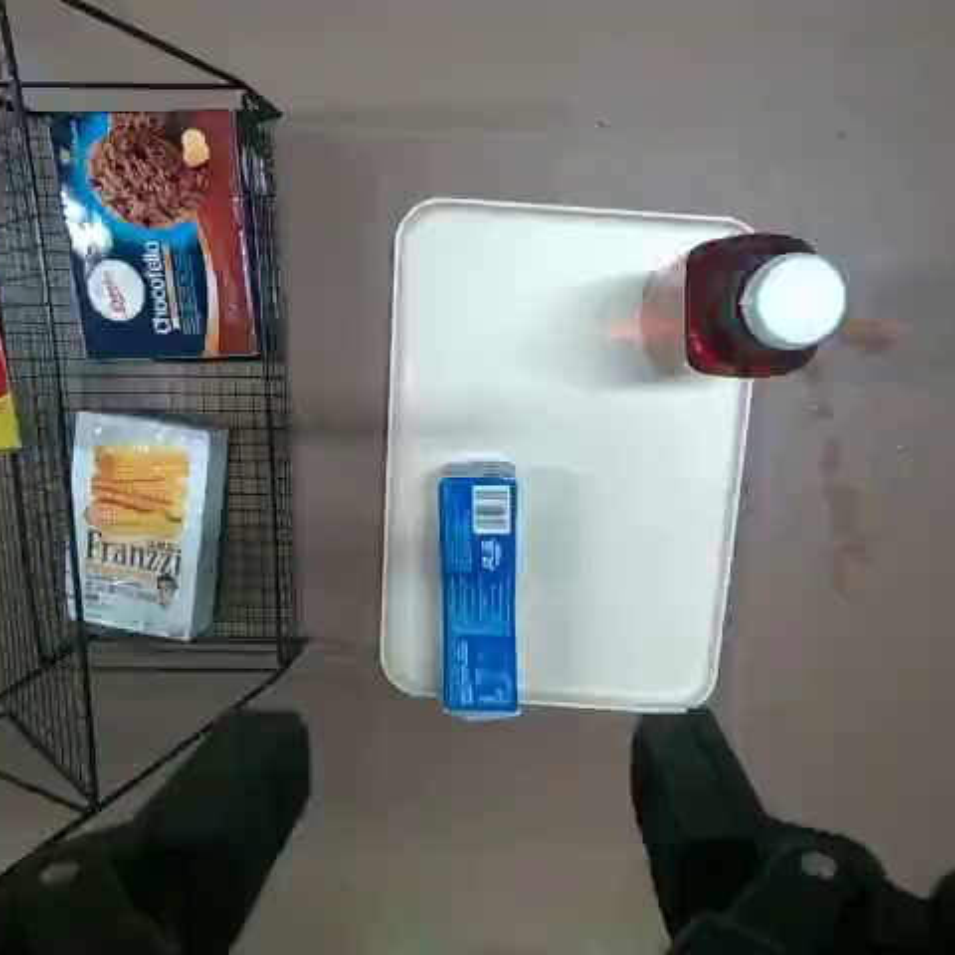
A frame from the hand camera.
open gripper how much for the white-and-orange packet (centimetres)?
10.1 cm
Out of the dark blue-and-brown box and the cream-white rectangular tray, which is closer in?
The dark blue-and-brown box
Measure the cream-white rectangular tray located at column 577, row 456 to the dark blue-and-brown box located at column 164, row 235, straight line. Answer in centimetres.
32.3 cm
